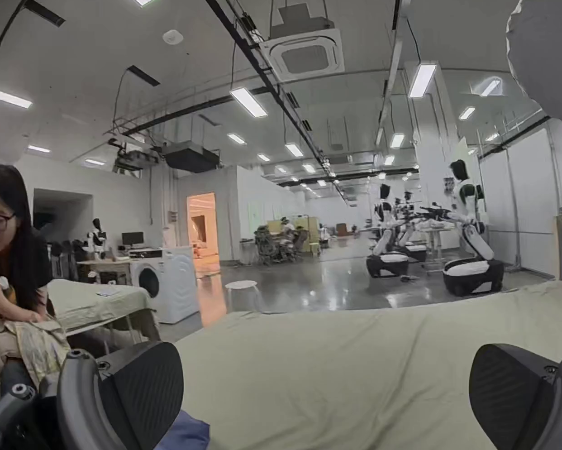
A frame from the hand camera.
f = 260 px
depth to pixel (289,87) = 7.183 m.
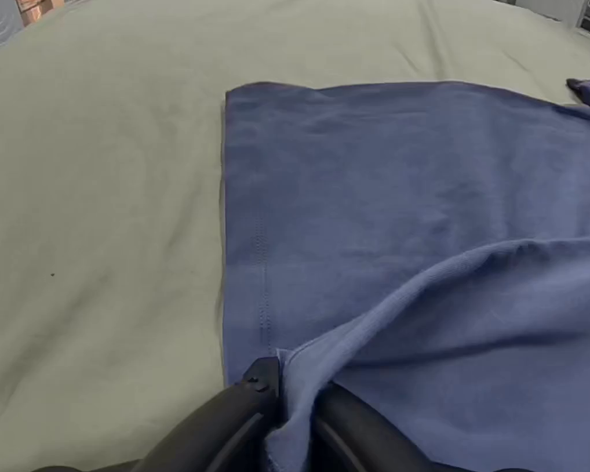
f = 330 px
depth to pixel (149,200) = 0.181 m.
